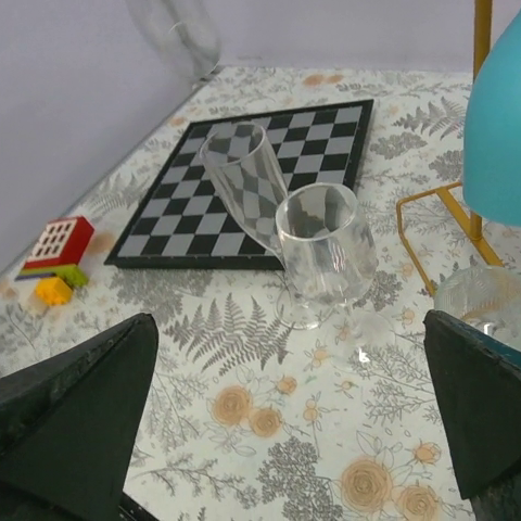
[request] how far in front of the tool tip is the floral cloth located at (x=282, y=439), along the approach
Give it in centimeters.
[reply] 6.7
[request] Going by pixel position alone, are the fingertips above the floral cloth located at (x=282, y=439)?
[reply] yes
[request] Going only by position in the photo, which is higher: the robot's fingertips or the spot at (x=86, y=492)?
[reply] the robot's fingertips
